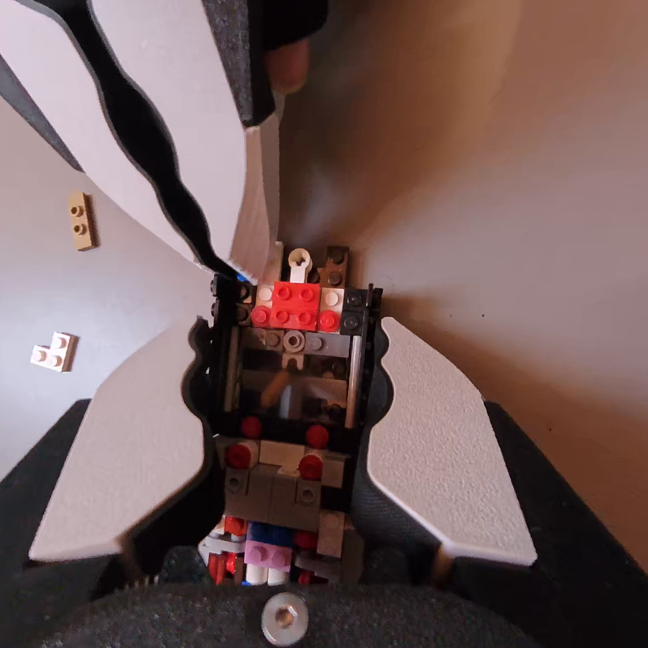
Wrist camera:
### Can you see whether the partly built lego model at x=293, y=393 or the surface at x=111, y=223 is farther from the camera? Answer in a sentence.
Of the pair the partly built lego model at x=293, y=393 and the surface at x=111, y=223, the one farther out is the surface at x=111, y=223.

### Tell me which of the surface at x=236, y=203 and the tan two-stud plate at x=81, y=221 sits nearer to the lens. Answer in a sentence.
Measured from the camera, the closer of the surface at x=236, y=203 and the tan two-stud plate at x=81, y=221 is the surface at x=236, y=203.

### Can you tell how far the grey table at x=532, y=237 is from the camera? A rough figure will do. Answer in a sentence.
The distance from the camera to the grey table at x=532, y=237 is 14 cm.

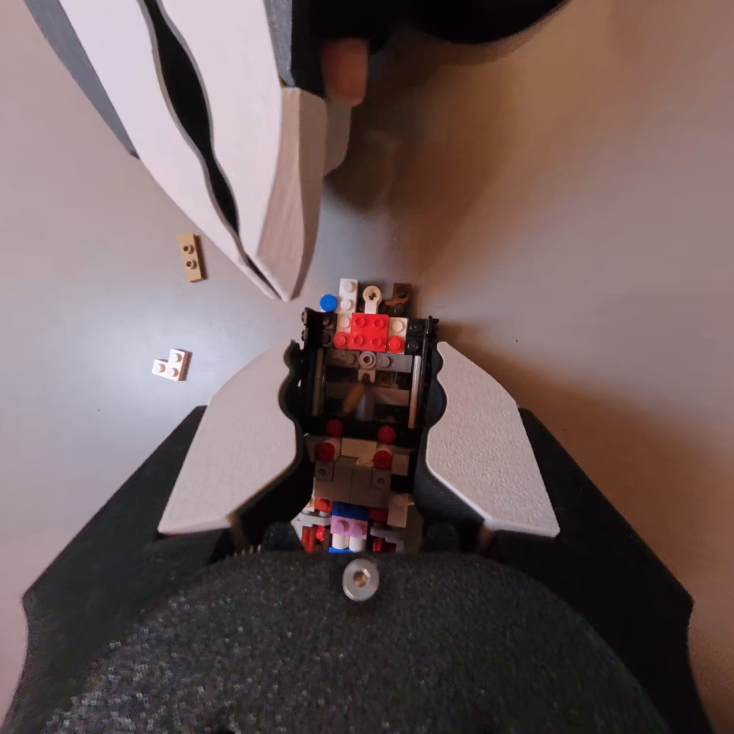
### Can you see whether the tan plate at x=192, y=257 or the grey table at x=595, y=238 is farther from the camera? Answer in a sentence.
Of the pair the tan plate at x=192, y=257 and the grey table at x=595, y=238, the one farther out is the tan plate.

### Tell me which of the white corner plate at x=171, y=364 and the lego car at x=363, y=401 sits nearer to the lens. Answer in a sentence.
Measured from the camera, the closer of the white corner plate at x=171, y=364 and the lego car at x=363, y=401 is the lego car.

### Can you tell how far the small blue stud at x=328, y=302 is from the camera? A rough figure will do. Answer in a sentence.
The distance from the camera to the small blue stud at x=328, y=302 is 14 cm.

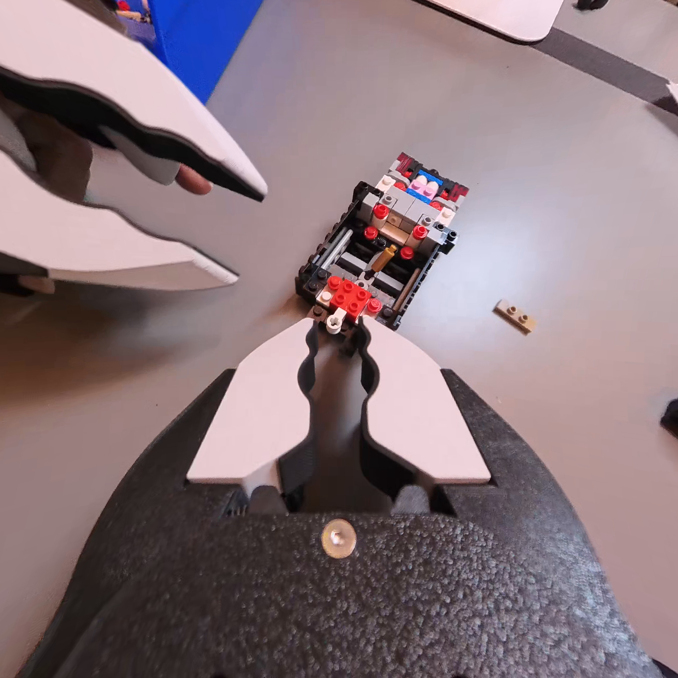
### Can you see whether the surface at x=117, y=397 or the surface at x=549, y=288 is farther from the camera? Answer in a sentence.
Of the pair the surface at x=117, y=397 and the surface at x=549, y=288, the one farther out is the surface at x=549, y=288.

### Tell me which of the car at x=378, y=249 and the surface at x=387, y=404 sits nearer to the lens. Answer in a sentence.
Measured from the camera, the closer of the car at x=378, y=249 and the surface at x=387, y=404 is the surface at x=387, y=404.

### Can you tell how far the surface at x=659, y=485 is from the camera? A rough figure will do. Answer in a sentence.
The distance from the camera to the surface at x=659, y=485 is 15 cm.

